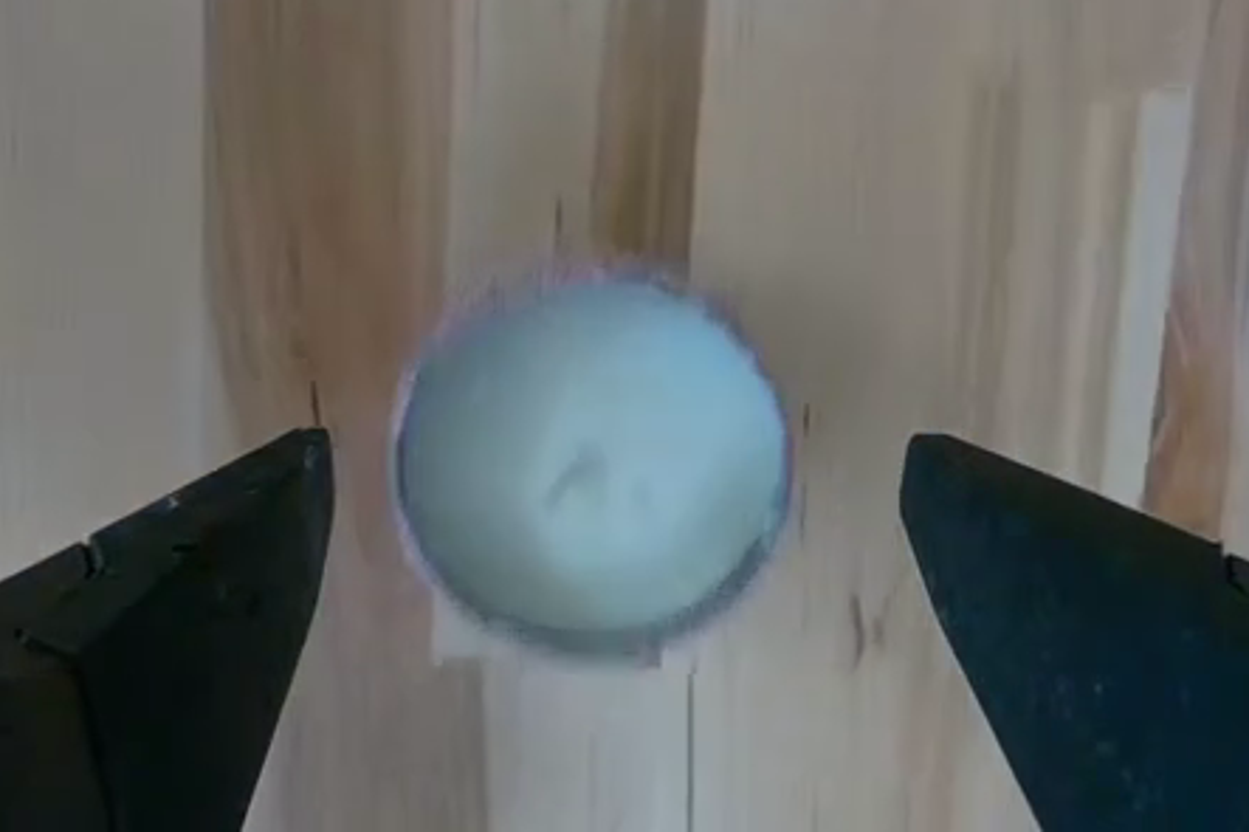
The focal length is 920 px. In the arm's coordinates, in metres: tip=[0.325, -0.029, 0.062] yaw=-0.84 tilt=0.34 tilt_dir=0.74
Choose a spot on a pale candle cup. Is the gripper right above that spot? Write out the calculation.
Pale candle cup: at (590, 466)
Where the gripper would land: (606, 455)
Offset right in the picture ≈ -0.003 m
Offset up in the picture ≈ -0.002 m
Picture right, in the arm's axes = (cos(yaw), sin(yaw)) = (cos(-0.84), sin(-0.84)) = (0.667, -0.745)
Picture up, in the arm's axes = (-sin(yaw), cos(yaw)) = (0.745, 0.667)
Move = offset right * picture right + offset up * picture up = -0.003 * (0.667, -0.745) + (-0.002) * (0.745, 0.667) = (-0.003, 0.001) m
Target = tip + move = (0.325, -0.029) + (-0.003, 0.001) = (0.322, -0.028) m
Length of the move = sqrt((-0.003)^2 + 0.001^2) = 0.003 m
Lined up (within 0.02 m)? 0.003 < 0.02, so yes
